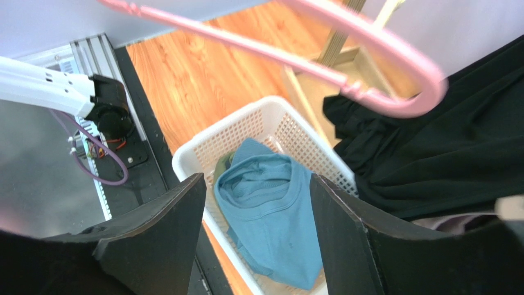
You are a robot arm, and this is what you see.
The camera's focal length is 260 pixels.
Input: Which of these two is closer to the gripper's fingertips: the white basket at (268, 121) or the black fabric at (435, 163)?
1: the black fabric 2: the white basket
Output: 1: the black fabric
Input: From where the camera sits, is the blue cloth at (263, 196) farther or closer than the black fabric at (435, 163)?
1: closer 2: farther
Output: 2: farther
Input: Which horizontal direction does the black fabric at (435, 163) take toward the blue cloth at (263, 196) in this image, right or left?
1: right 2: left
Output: 2: left
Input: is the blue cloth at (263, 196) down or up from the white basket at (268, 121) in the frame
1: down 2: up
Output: 1: down
